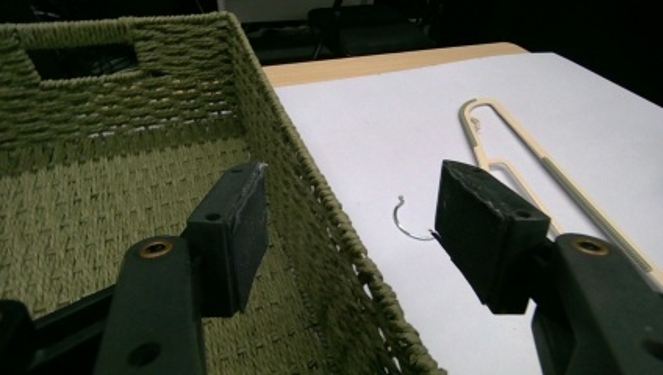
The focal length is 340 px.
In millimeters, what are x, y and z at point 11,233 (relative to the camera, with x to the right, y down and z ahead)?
(-251, 36, 264)

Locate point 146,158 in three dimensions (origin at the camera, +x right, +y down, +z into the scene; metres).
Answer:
(-0.184, -0.029, 0.336)

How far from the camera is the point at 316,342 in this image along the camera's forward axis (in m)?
0.23

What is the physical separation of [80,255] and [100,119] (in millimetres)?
153

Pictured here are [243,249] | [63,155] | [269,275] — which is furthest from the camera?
[63,155]

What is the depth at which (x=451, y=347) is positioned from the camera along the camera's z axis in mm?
239

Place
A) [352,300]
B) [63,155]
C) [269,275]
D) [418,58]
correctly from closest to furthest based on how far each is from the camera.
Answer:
[352,300]
[269,275]
[63,155]
[418,58]

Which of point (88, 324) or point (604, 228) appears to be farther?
point (604, 228)

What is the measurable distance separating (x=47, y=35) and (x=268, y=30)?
6.468 feet

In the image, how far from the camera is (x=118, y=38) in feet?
0.98

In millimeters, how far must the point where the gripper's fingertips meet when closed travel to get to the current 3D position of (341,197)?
219

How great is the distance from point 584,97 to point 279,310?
575mm

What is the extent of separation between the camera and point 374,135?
408 mm

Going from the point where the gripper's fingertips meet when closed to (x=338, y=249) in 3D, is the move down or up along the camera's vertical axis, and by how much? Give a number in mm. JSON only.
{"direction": "down", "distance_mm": 27}

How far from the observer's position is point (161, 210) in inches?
11.57

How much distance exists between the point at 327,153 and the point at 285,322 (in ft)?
0.64

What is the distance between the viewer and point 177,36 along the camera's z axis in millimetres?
315

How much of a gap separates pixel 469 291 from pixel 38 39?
0.41 metres

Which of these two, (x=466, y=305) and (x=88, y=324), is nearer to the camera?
(x=88, y=324)

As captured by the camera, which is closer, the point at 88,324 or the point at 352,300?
the point at 88,324

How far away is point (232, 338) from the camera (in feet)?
0.73

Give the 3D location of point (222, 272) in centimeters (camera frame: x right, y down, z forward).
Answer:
(-2.5, 1.9, 7.7)

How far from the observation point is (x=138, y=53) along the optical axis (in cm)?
31.3

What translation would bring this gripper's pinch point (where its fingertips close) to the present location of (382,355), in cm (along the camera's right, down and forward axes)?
(1.1, 6.7, 2.7)

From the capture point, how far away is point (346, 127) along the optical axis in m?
0.41

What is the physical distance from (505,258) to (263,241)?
0.07m

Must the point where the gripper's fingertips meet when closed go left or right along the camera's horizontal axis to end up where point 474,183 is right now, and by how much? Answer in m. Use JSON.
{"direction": "right", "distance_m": 0.029}
